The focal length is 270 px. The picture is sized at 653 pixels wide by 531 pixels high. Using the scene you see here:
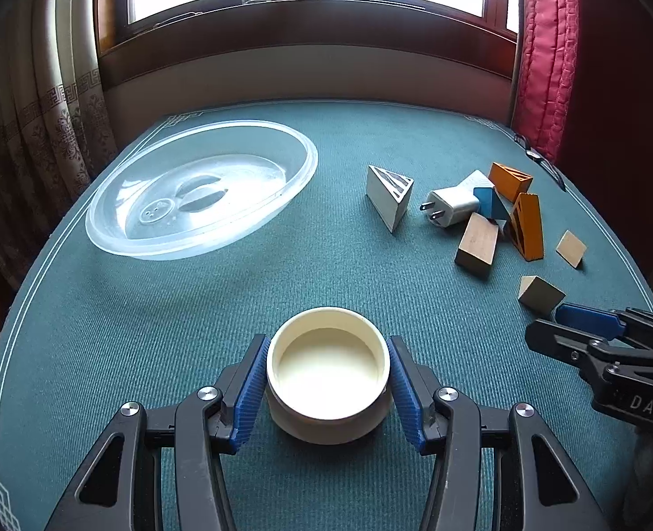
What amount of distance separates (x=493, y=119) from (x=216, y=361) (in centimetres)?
73.2

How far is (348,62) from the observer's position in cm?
46.0

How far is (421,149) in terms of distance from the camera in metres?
0.316

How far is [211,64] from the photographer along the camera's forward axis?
17.15 inches

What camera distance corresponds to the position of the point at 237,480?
0.298 ft

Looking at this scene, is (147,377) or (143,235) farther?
(143,235)

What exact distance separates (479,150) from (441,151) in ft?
0.283

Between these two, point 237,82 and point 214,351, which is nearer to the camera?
point 214,351

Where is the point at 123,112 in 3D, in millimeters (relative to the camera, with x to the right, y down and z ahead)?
(-516, -392, 468)

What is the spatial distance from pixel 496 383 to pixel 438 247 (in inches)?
4.29

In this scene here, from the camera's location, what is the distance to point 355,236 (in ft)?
0.656

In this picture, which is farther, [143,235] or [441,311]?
[143,235]

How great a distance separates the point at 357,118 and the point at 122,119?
0.598m

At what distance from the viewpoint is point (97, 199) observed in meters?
0.185

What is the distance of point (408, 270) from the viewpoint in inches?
7.05

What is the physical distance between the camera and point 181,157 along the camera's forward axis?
0.277 m

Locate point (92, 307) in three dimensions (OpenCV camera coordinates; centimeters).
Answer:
(-17.4, 3.0, 14.6)

